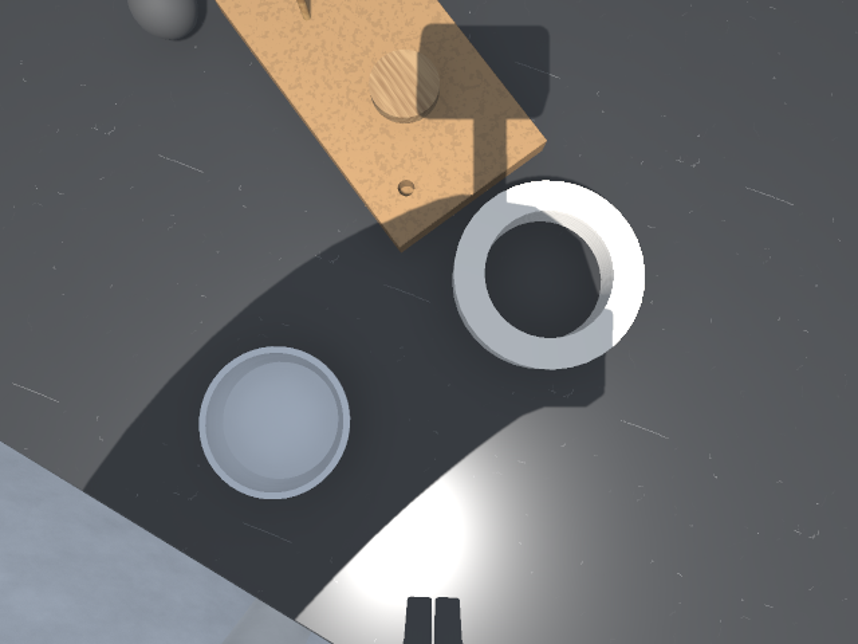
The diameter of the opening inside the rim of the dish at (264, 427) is 8cm.
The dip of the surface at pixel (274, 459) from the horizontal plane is 0°.
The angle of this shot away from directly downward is 5°.
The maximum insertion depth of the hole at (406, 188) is 1cm.
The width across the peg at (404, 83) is 4cm.
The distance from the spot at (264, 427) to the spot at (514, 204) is 20cm.
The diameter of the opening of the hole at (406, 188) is 1cm.
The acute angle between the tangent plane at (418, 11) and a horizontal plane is 0°.
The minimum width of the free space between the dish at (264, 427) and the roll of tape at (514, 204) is 8cm.
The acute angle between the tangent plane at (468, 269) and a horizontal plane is 0°.
